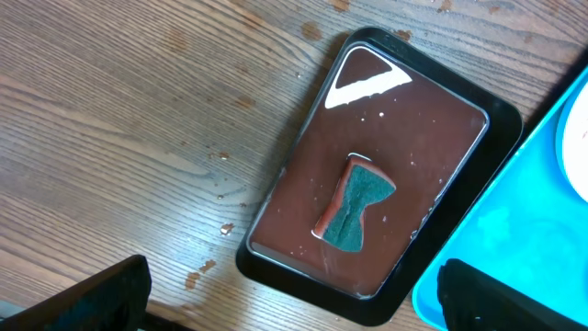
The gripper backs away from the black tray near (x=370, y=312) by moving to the left.
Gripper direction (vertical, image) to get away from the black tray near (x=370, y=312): up.
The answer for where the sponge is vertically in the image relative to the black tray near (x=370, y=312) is up.
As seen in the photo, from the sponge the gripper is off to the left.
